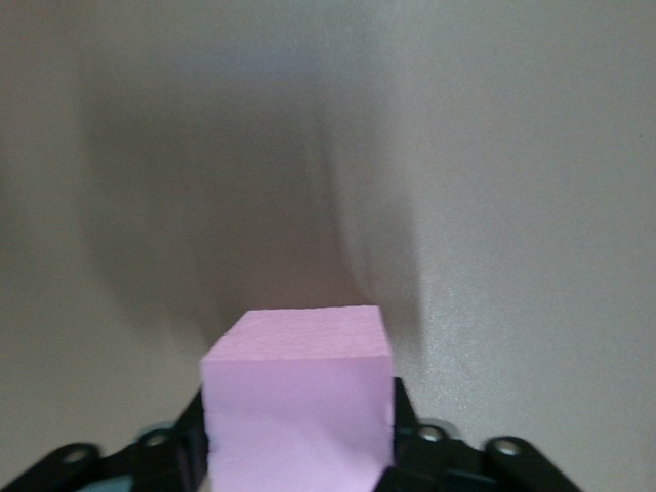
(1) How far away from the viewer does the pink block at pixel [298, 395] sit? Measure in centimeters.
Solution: 11.8 centimetres
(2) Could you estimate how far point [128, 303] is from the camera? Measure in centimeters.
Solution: 17.9 centimetres
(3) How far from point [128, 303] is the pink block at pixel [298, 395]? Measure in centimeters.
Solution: 10.4 centimetres
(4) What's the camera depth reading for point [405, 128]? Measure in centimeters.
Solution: 16.8 centimetres
